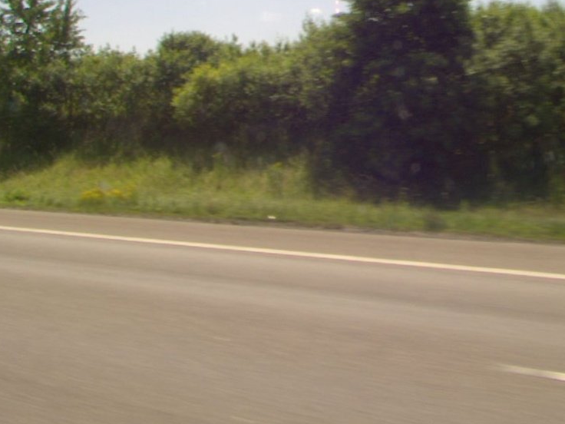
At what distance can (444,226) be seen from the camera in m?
14.0

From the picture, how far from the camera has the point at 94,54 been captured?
31611 mm

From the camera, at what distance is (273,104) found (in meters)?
27.2

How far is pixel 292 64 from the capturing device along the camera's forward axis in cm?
2591

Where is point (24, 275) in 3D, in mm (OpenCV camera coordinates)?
(-2988, 690, 9149)

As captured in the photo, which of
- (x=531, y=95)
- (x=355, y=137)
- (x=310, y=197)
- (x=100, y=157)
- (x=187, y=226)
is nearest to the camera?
(x=187, y=226)

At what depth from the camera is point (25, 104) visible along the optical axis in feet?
102

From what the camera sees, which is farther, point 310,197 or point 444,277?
point 310,197

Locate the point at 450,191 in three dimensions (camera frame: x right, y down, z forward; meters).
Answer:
(4.42, -0.51, 19.54)

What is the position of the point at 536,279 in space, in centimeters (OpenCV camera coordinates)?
(290, 74, 852)

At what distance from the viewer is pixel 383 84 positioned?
20.8 meters

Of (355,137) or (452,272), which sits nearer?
(452,272)

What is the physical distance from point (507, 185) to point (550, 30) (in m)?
4.52

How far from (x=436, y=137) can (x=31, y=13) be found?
818 inches

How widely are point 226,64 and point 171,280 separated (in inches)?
762

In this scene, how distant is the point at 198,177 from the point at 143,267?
15502 millimetres

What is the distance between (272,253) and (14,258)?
3.48 metres

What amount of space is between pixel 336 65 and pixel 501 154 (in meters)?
5.43

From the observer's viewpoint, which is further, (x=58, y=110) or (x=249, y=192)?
(x=58, y=110)

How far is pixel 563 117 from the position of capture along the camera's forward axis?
23.0 metres

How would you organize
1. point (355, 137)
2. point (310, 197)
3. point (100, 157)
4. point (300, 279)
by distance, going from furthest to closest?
1. point (100, 157)
2. point (355, 137)
3. point (310, 197)
4. point (300, 279)

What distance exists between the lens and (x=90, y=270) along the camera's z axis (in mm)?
9433

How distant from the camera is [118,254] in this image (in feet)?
35.5
